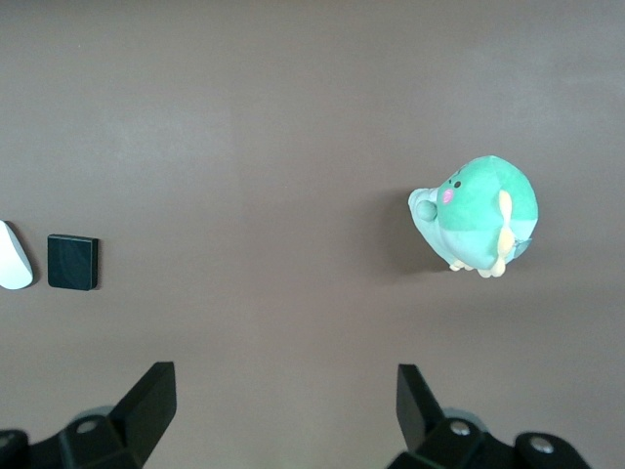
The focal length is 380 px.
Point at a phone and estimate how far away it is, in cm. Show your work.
Pixel: (72, 263)
Endpoints: (71, 289), (73, 236)
Apparent size = √((73 - 71)² + (289 - 236)²) = 53 px
True size ≈ 8.6 cm
Distance = focal length · true size / apparent size = 380 · 8.6 / 53 = 61.7 cm
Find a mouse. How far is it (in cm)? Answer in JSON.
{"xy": [14, 257], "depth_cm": 60.0}
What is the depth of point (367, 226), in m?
0.578
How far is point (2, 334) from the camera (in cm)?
63.3
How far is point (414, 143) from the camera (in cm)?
55.7
